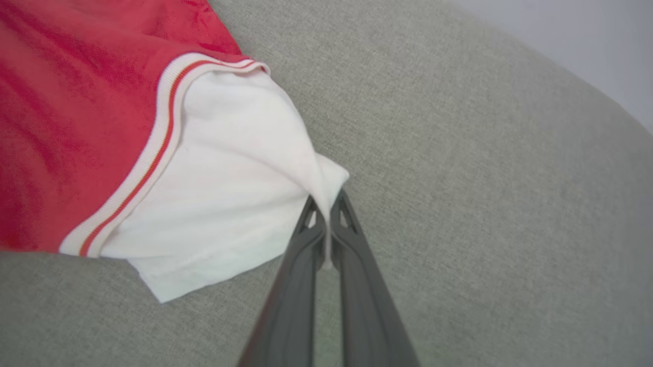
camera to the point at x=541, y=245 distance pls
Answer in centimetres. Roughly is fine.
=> 17
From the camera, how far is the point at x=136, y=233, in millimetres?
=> 124
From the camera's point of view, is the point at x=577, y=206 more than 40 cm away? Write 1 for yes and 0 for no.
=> 0
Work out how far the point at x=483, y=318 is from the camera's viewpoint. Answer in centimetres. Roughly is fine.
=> 15
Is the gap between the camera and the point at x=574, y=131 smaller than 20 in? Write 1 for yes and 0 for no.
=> 1
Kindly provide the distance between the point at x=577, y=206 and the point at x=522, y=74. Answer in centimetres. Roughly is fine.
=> 12
